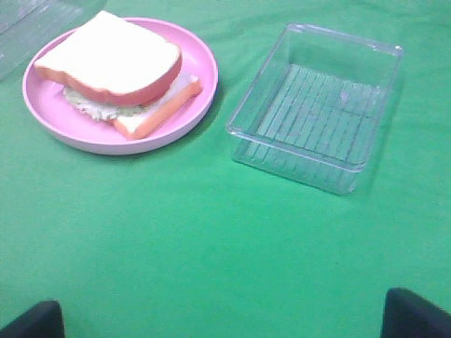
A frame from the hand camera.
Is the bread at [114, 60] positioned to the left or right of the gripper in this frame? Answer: Relative to the gripper, the bread at [114, 60] is on the left.
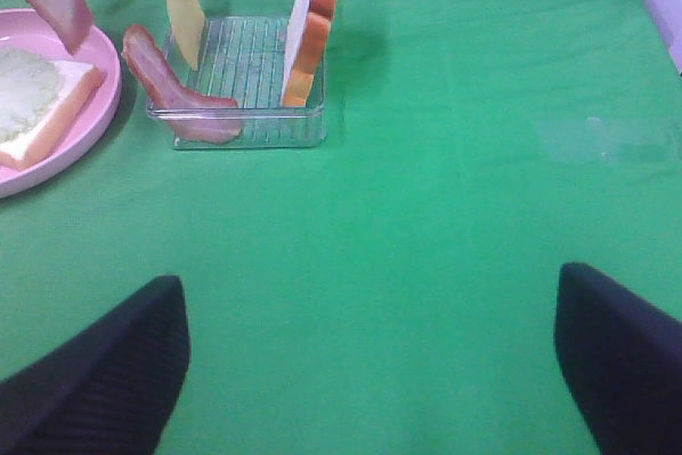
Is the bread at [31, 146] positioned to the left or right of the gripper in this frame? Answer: Relative to the gripper, the bread at [31, 146] is on the left.
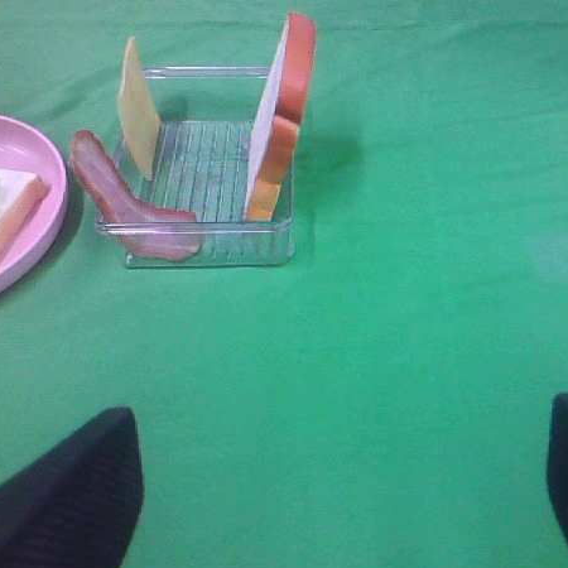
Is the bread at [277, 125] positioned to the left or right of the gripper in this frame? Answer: Relative to the gripper, the bread at [277, 125] is on the left.
